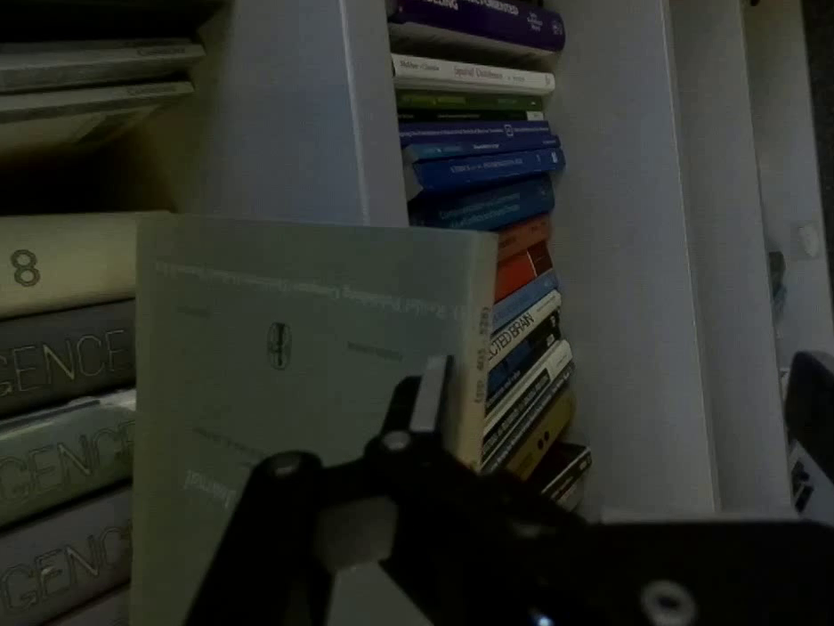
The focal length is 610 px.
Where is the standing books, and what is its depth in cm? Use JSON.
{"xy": [41, 367], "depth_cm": 25.5}
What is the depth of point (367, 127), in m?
0.236
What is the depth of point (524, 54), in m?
0.575
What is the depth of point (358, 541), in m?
0.108
